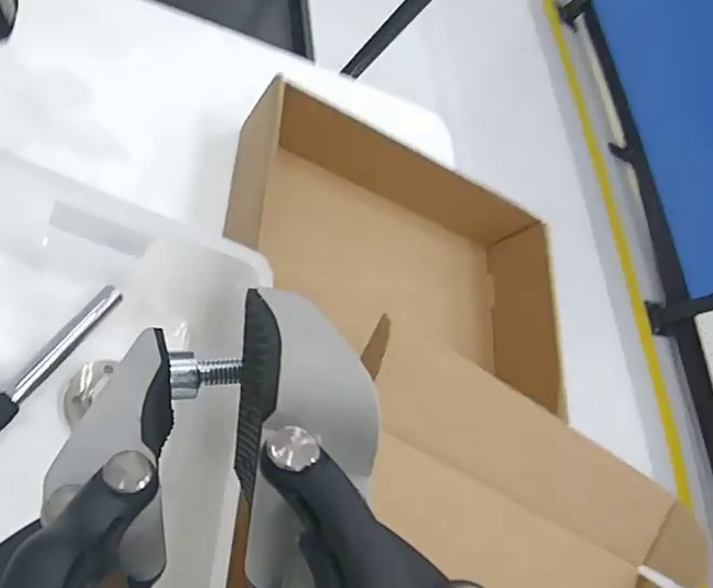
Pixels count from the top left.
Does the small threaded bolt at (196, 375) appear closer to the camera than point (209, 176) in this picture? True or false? true
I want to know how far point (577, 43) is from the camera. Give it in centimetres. 251.3 centimetres
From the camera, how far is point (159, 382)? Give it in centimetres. 10.1 centimetres
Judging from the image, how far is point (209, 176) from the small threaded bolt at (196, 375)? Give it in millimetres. 352 millimetres
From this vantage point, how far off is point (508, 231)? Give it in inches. 24.2 inches
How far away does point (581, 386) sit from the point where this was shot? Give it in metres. 1.719 metres
